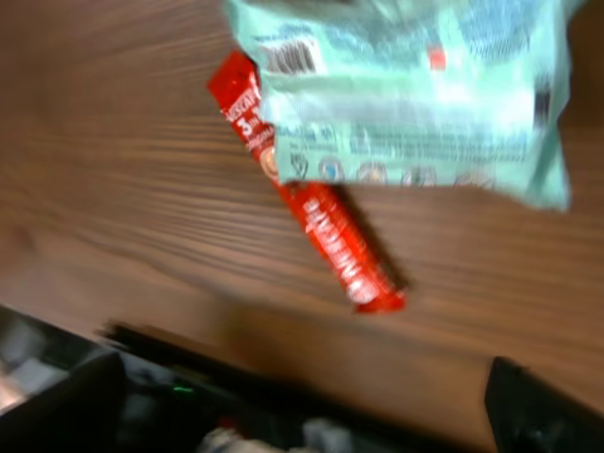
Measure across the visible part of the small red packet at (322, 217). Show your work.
True span ≈ 15.4 cm
Edge pixels: (222, 65), (384, 311)
Span in pixels = √((384 - 222)² + (311 - 65)²) = 295 px
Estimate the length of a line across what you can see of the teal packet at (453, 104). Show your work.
True span ≈ 10.8 cm
Edge pixels: (261, 104), (565, 104)
Span in pixels = 565 - 261 = 304 px
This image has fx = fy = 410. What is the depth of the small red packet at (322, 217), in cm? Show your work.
Distance from the camera = focal length · true span / span in pixels = 410 · 15.4 / 295 = 21.4 cm
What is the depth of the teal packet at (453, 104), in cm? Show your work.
Distance from the camera = focal length · true span / span in pixels = 410 · 10.8 / 304 = 14.6 cm
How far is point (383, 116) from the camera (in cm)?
14.4
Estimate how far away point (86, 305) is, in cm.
47.9
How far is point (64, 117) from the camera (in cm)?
29.3
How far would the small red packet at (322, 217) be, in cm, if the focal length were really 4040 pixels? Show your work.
Distance from the camera = focal length · true span / span in pixels = 4040 · 15.4 / 295 = 210.9 cm
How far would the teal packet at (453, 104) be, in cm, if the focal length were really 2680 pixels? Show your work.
Distance from the camera = focal length · true span / span in pixels = 2680 · 10.8 / 304 = 95.2 cm
